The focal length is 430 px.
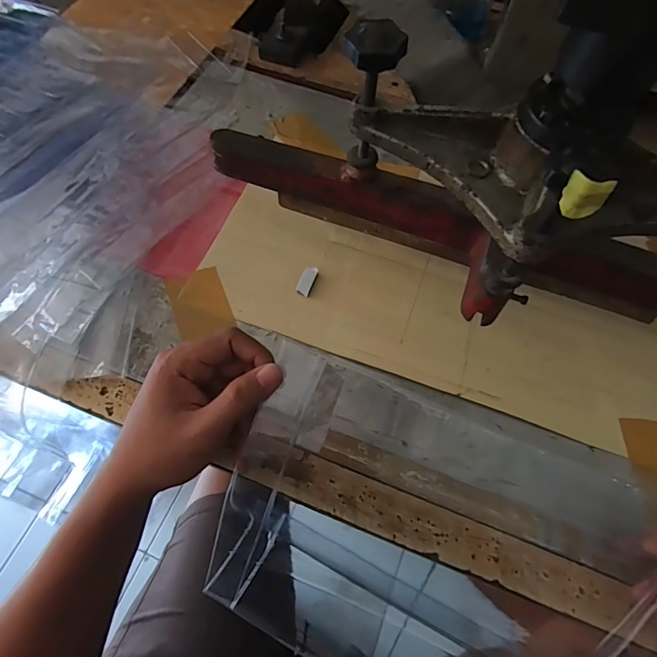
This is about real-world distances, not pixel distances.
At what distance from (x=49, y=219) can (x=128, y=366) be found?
0.172m

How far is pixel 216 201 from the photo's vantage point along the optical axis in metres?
0.430

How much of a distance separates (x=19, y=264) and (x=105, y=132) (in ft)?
0.597

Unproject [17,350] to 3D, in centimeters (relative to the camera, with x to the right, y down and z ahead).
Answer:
(-25.0, 1.8, 34.2)

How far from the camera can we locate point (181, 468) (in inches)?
10.81

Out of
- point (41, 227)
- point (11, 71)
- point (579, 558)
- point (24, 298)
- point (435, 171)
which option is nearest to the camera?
point (435, 171)

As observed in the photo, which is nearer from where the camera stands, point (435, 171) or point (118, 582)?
point (435, 171)

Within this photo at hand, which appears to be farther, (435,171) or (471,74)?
(471,74)

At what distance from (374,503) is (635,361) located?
260 mm

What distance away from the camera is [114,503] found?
28.1 cm

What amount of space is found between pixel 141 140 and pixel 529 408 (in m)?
0.471

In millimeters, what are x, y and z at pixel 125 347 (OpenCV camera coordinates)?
(-169, 16, 355)

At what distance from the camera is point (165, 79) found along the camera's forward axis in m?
0.507

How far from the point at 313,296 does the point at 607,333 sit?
0.866ft

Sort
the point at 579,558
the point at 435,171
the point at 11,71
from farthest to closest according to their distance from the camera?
the point at 11,71 > the point at 579,558 > the point at 435,171

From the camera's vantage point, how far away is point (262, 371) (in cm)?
26.9

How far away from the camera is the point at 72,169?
0.432 metres

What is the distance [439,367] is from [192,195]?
0.964 feet

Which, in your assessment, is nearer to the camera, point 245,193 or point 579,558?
point 579,558

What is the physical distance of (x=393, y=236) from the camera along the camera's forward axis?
14.64 inches

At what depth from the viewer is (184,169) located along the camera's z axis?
1.453 ft

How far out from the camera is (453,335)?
0.371 metres

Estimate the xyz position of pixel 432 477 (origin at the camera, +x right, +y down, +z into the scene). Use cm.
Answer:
(7.8, 11.2, 32.1)
